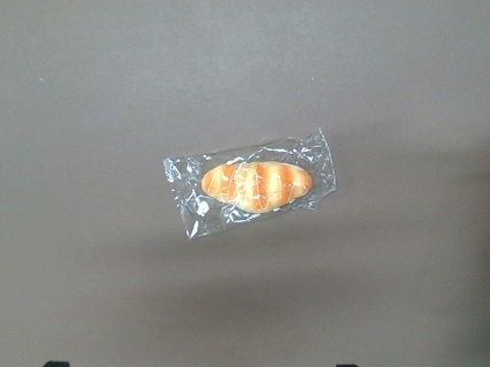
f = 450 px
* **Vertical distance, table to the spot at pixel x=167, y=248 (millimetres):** 0
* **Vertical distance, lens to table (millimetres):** 558
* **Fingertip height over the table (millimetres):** 407
